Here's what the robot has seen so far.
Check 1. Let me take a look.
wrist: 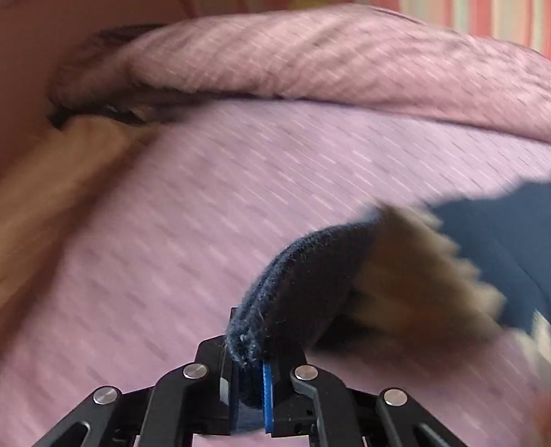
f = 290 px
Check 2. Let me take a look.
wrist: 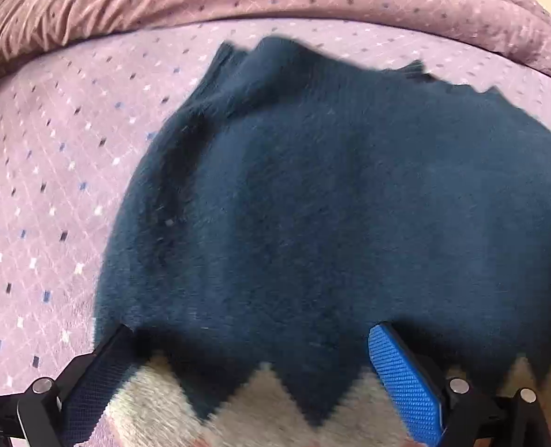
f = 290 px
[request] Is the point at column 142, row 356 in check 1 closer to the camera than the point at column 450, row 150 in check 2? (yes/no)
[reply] no
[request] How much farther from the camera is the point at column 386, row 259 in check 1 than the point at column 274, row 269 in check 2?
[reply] 0.170 meters
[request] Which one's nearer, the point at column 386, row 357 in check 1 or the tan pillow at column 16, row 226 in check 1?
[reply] the point at column 386, row 357 in check 1
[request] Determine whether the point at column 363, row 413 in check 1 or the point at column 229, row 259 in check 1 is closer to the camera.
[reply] the point at column 363, row 413 in check 1
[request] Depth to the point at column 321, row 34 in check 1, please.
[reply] 0.496 meters
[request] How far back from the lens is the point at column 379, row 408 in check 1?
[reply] 0.061 meters
